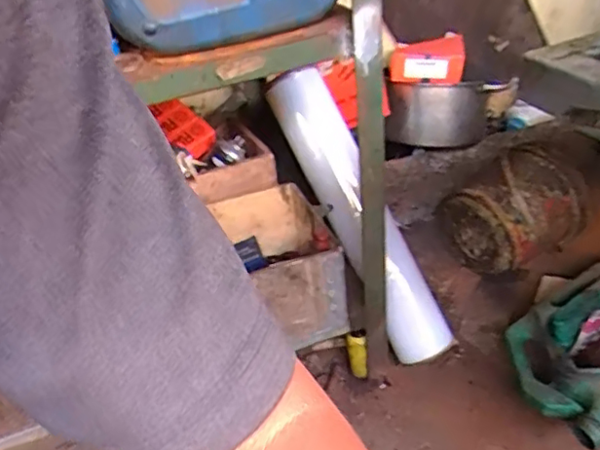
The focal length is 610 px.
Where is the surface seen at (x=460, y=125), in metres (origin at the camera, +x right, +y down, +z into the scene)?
(0.311, -0.194, 1.186)

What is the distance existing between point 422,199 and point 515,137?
0.246 m

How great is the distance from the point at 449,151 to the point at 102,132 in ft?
3.473

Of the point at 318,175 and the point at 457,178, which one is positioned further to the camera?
the point at 457,178

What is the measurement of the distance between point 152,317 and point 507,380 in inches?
34.07

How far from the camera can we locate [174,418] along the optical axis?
0.214m

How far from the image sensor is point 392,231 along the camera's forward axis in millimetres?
1009

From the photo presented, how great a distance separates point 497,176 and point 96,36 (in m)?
0.965

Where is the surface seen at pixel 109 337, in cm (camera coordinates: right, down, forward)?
(-6.4, 3.8, 20.6)

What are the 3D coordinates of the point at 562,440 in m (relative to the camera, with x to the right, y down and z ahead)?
(0.374, 0.307, 0.871)

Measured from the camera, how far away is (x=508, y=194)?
1051 mm

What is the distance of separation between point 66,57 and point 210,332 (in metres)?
0.107

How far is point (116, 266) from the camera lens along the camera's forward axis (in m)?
0.211

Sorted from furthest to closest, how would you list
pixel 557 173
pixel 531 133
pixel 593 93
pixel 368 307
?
pixel 531 133 > pixel 557 173 > pixel 368 307 > pixel 593 93

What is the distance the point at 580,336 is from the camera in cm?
96.7

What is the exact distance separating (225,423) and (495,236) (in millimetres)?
907

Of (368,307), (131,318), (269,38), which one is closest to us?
(131,318)

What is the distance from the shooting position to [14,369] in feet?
0.726

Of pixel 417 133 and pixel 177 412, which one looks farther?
pixel 417 133

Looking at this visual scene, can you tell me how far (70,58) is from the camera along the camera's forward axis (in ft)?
0.690

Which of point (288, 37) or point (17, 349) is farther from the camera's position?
point (288, 37)

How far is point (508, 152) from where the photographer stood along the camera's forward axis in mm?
1172

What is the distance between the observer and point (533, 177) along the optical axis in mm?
1106
